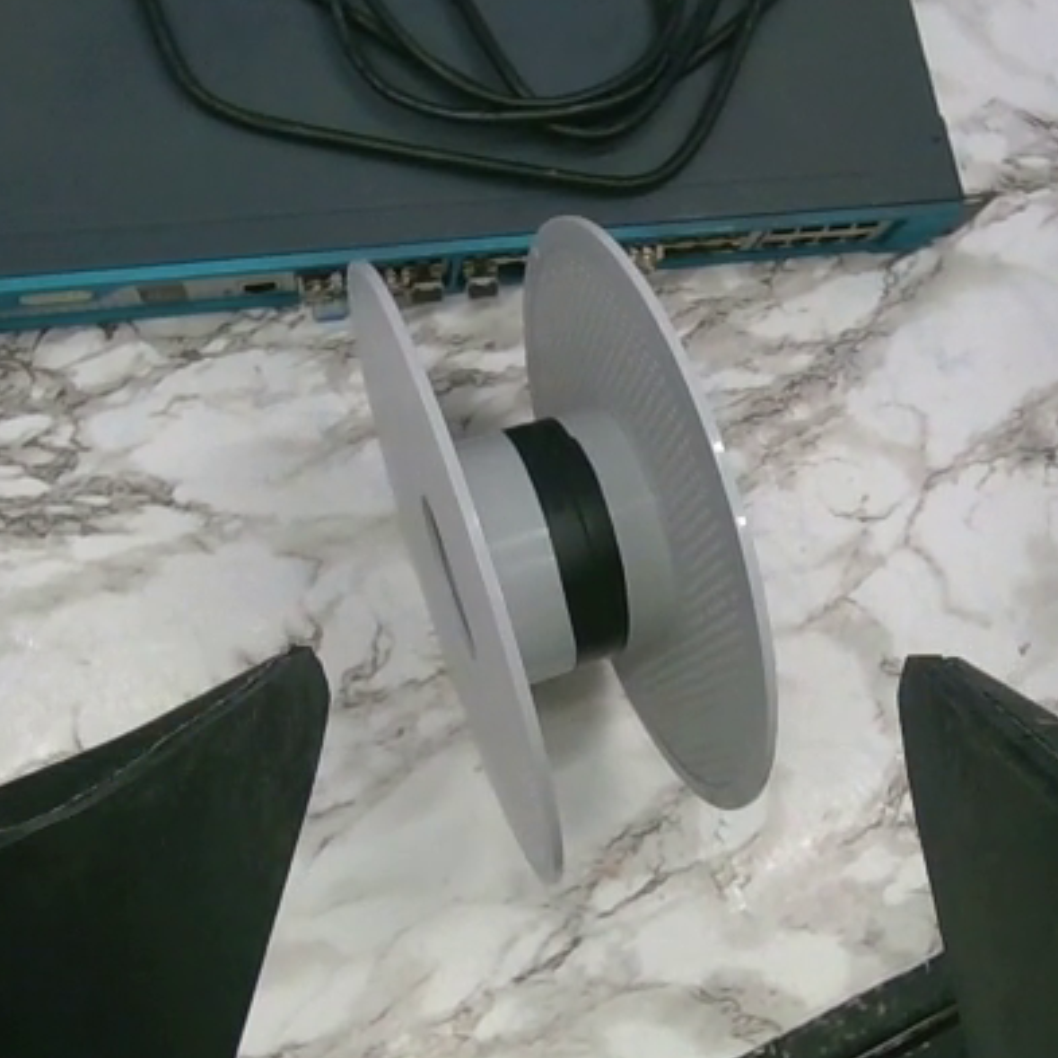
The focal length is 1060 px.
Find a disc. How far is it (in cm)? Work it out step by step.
Location: (607, 356)
Opposite edges: (562, 220), (746, 800)
Size in pixels = √((746 - 562)² + (800 - 220)²) = 608 px
True size ≈ 17.9 cm
Depth = focal length × true size / size in pixels = 1060 × 17.9 / 608 = 31.2 cm
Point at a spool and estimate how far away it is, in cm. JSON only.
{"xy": [577, 537], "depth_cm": 30.8}
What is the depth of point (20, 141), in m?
0.379
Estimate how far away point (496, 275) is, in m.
0.445
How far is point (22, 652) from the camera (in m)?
0.391
